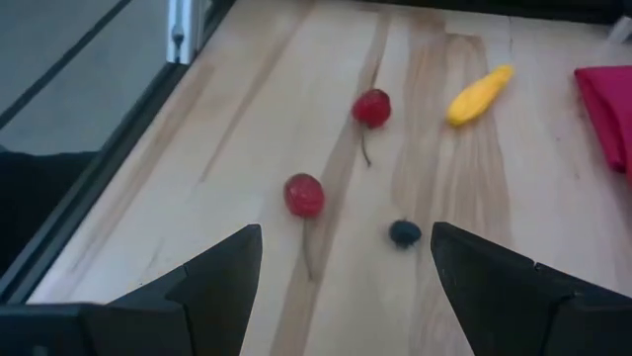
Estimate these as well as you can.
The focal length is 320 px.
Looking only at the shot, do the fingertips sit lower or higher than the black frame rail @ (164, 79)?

The fingertips are lower in the shot.

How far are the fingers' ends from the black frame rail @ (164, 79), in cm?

Close to 21cm.

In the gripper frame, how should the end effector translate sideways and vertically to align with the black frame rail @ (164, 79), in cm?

Shift 13cm to the left and 4cm up.

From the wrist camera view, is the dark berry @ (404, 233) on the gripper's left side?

No

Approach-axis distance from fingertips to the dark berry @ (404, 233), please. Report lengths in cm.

About 4cm, forward only.

